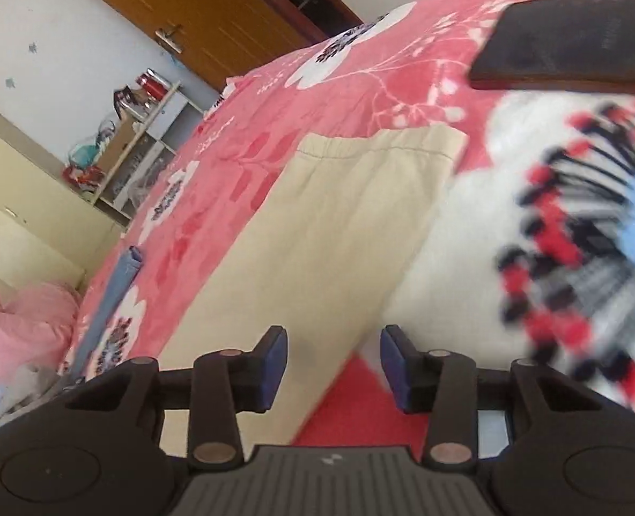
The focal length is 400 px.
As far as I can tell, the spot at 13,68 is 187.8 centimetres from the camera.
Of the two, the spot at 521,102 and the spot at 595,423, the farther is the spot at 521,102.
The distance from the camera to the spot at 283,104 is 52.8 centimetres.
The range from the camera to the spot at 565,245 is 11.4 centimetres.
The estimated depth of the spot at 608,39 from the camera is 12.9 centimetres.
Along the camera's viewing axis, the spot at 361,334 is 16.6 centimetres out.
